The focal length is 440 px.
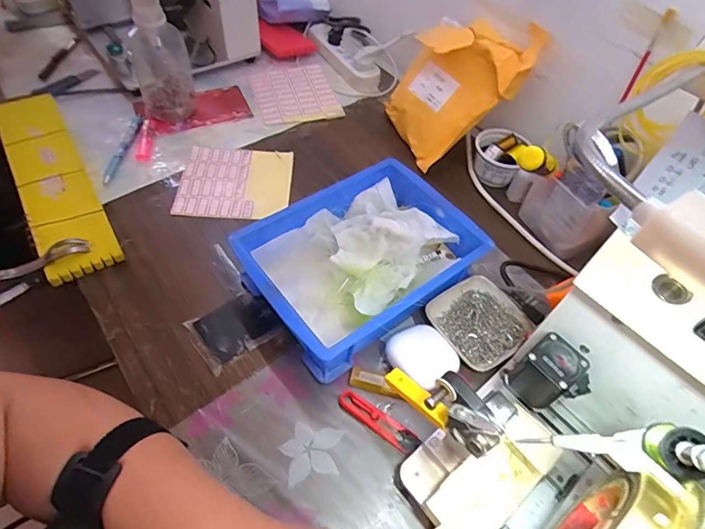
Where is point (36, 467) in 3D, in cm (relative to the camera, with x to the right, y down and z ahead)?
(-22.2, 14.3, 31.0)

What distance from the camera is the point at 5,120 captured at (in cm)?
64.6

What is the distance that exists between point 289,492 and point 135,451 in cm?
15.0

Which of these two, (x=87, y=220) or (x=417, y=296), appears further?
(x=87, y=220)

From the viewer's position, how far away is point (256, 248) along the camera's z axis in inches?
20.13

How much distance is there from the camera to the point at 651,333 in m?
0.292

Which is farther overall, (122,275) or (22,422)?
(122,275)

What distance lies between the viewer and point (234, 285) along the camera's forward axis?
529mm

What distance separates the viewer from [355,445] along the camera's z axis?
42.9 centimetres

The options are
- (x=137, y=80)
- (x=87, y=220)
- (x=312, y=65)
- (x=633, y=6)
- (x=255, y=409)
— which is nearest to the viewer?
(x=255, y=409)

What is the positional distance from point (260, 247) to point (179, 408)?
191mm

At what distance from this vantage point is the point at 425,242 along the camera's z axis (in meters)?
0.518

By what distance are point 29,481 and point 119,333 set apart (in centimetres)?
19.2

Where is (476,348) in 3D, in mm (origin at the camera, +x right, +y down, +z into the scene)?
(135, 91, 482)

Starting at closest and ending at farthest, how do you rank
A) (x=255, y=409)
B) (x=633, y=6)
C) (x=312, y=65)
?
1. (x=255, y=409)
2. (x=633, y=6)
3. (x=312, y=65)

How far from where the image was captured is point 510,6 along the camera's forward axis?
57.5cm

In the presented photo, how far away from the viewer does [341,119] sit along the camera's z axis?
2.460 feet

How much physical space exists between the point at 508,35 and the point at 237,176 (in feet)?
1.402

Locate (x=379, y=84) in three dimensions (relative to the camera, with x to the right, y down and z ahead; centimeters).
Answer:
(5.0, -33.4, 81.6)

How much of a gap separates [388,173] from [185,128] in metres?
0.371

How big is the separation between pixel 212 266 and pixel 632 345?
0.452 m

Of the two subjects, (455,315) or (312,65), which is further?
(312,65)

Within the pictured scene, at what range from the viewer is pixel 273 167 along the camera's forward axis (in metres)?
0.663
